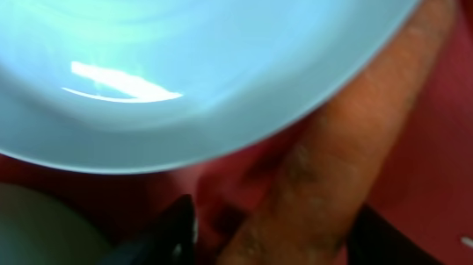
If I wanted my jaws lined up with the orange carrot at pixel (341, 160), how far would I slide sideways? Tell me briefly.
Looks like 1.9 cm right.
Teleop check: in the wrist view, should I jog up or down to line up with the orange carrot, and how far? Tell me briefly.
Approximately 2.8 cm up.
What's the range from the camera to the orange carrot? Answer in a sentence.
It's about 7.4 cm away.
